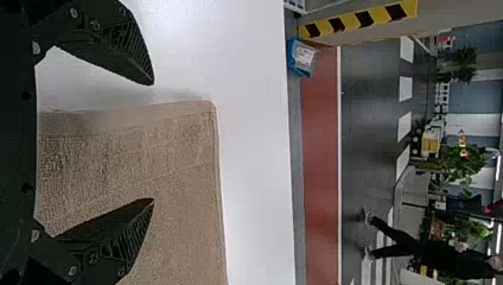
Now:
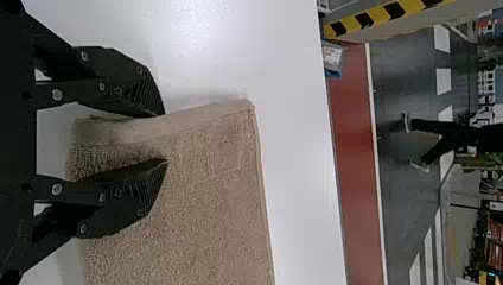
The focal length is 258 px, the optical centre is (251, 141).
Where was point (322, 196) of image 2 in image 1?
[276, 191]
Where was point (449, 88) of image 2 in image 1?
[410, 95]
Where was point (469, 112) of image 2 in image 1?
[425, 119]
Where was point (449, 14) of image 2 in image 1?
[411, 28]
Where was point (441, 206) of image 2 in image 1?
[395, 203]
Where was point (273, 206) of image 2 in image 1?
[229, 197]
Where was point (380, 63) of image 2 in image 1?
[349, 67]
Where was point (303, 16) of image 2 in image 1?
[269, 23]
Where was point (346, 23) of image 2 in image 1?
[320, 25]
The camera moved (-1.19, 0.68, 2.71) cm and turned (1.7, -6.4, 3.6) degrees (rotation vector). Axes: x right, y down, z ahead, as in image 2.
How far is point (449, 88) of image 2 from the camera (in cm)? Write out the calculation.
In image 1: (410, 95)
Lens distortion: small
Without the rotation = (410, 95) rotated by (-1.7, 6.4, -3.6) degrees = (448, 88)
Disparity in x = 448 − 449 = -1 px, too small to triangulate
Depth ≈ 618.0 cm
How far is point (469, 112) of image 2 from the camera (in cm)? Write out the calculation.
In image 1: (425, 119)
Lens distortion: small
Without the rotation = (425, 119) rotated by (-1.7, 6.4, -3.6) degrees = (468, 112)
Disparity in x = 468 − 469 = -1 px, too small to triangulate
Depth ≈ 893.0 cm
